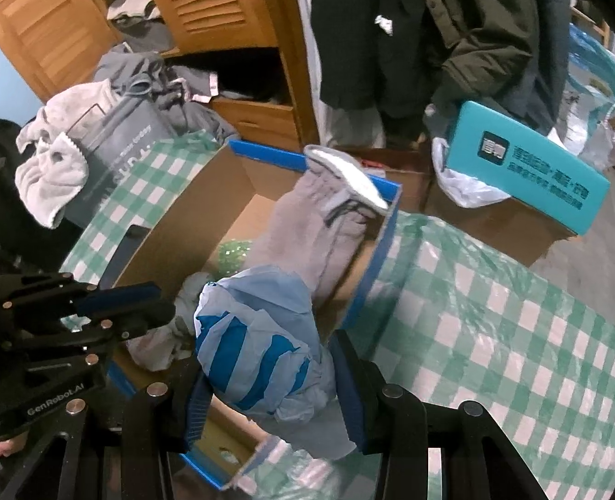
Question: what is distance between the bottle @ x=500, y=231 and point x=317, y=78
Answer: No bottle in view

Question: What depth would a depth sensor at the camera report for point x=271, y=144?
Answer: 37.2 in

Question: Find the depth of point x=328, y=140.
Answer: 29.8 in

